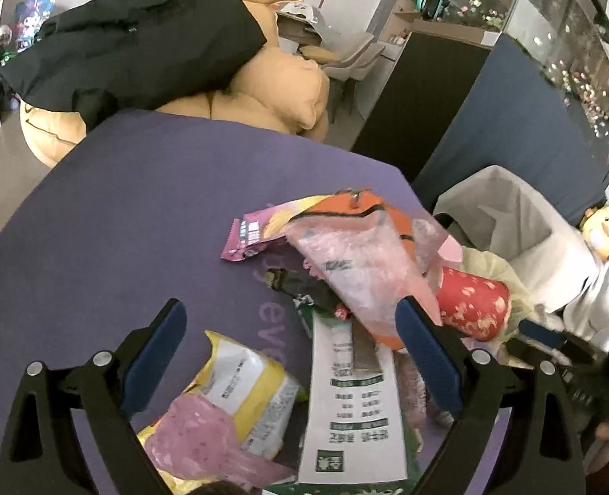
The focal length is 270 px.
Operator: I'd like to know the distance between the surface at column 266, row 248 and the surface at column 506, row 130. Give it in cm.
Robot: Estimated: 60.5cm.
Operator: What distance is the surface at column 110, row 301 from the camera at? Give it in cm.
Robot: I'd estimate 16.0cm.
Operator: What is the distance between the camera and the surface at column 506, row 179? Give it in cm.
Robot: The depth is 47.4cm.
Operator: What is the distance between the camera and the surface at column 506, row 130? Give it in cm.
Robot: Its depth is about 45.8cm.
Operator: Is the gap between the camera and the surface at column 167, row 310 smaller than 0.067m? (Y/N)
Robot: N.
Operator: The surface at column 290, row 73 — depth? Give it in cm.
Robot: Looks like 49.0cm.
